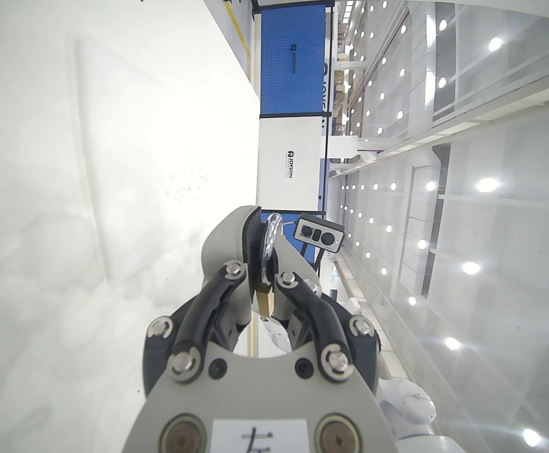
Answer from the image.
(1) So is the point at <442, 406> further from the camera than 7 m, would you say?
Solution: Nope
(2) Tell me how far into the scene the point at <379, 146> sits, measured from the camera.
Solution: 5.82 m
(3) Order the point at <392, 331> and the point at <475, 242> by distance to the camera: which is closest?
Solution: The point at <475, 242>
